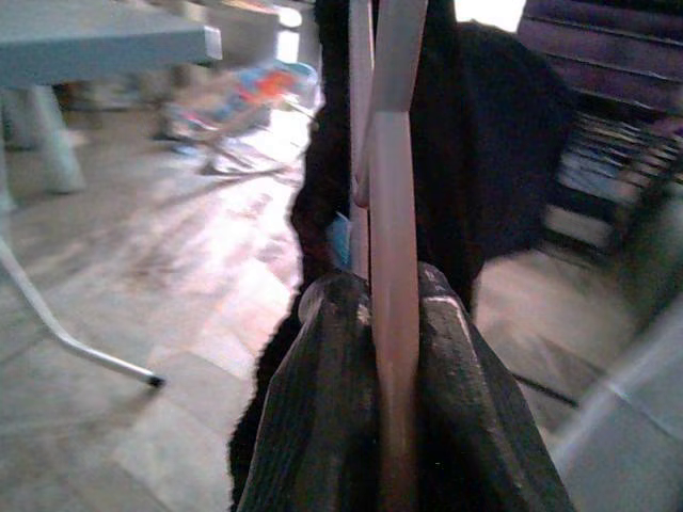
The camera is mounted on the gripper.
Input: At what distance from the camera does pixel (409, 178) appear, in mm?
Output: 75
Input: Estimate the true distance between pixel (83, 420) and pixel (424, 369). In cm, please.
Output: 98.9
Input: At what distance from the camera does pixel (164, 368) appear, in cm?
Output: 95.1
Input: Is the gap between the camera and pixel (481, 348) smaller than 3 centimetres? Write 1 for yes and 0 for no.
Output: 0
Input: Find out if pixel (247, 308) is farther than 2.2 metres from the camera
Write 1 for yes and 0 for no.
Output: 0
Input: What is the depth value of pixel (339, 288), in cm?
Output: 7.3
